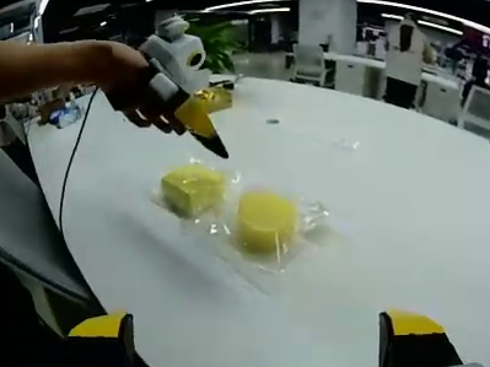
The scene depth at the white worktop located at (400, 232) is 344 millimetres.
The breadth of the round block located at (267, 220) is about 79 millimetres.
Between the round block located at (267, 220) and the square block located at (192, 188), the one lying at greater depth is the square block.
